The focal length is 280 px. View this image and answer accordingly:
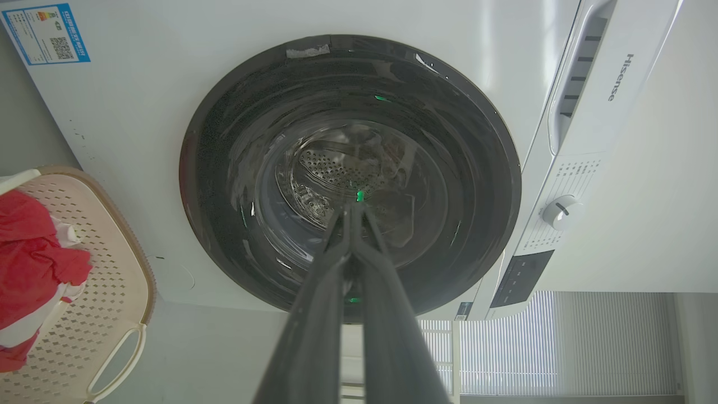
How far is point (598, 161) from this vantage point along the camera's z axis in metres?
0.418

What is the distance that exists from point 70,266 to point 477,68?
651 millimetres

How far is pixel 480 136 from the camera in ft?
1.130

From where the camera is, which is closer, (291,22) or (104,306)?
(291,22)

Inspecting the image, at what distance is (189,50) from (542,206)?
0.571m

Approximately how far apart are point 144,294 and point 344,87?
481 mm

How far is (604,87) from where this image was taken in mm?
354

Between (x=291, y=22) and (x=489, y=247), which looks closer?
(x=291, y=22)

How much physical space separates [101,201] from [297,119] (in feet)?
1.008

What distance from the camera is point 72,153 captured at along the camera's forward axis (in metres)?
0.461

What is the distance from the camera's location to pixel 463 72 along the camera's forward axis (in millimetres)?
330

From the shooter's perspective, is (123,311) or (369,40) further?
(123,311)

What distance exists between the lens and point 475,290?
1.910 feet

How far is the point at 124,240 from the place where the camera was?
425mm

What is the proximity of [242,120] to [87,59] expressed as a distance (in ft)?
0.776

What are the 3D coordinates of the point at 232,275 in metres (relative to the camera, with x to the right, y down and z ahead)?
(-0.228, 0.151, 0.498)

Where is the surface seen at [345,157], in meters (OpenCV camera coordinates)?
(-0.020, -0.056, 0.443)

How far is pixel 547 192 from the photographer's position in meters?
0.443

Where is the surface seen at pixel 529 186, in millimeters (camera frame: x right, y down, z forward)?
(273, -10, 435)

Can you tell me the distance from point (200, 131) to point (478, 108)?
0.351 meters

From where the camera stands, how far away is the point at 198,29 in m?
0.327
